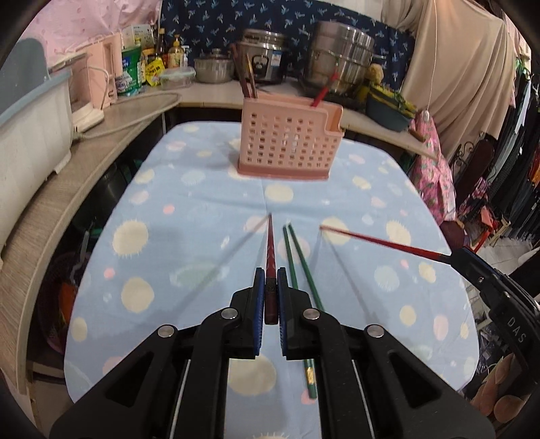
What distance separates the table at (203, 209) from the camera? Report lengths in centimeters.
30.9 centimeters
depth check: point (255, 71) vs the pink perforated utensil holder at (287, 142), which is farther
Point (255, 71)
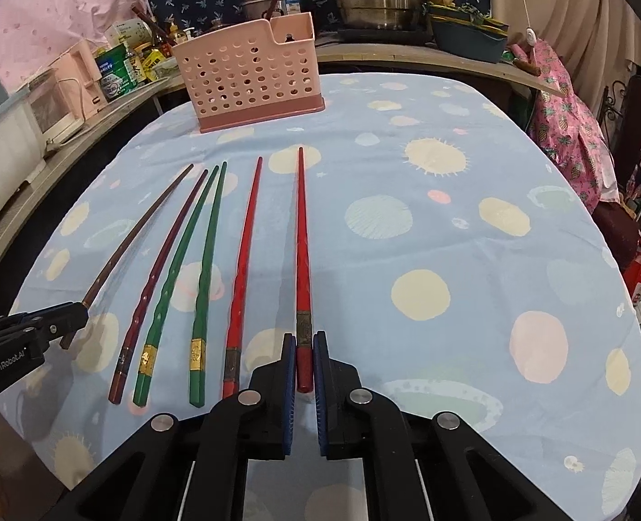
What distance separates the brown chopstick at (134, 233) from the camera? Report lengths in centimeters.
22.2 centimeters
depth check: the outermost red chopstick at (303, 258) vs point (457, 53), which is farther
Point (457, 53)
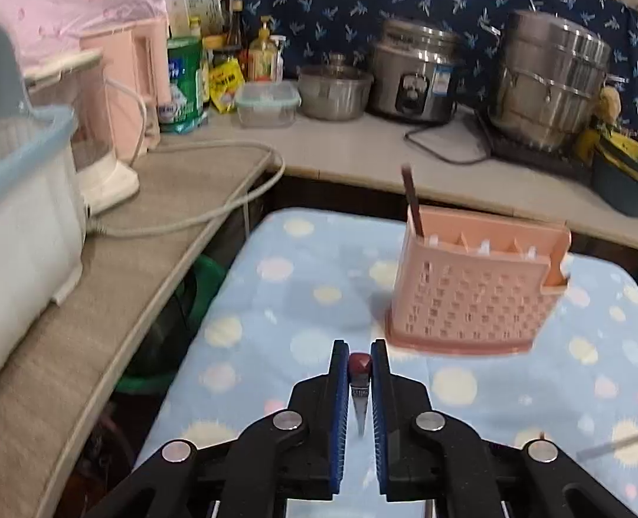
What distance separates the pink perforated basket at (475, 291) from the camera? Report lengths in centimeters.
32.1 centimeters
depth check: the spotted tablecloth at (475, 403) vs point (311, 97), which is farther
Point (311, 97)
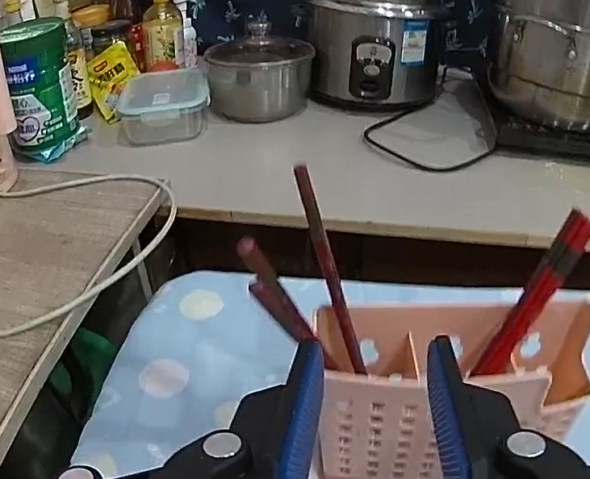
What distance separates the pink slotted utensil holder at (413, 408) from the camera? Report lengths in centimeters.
26.9 centimeters
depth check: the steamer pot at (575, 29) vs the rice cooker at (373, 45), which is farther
The rice cooker
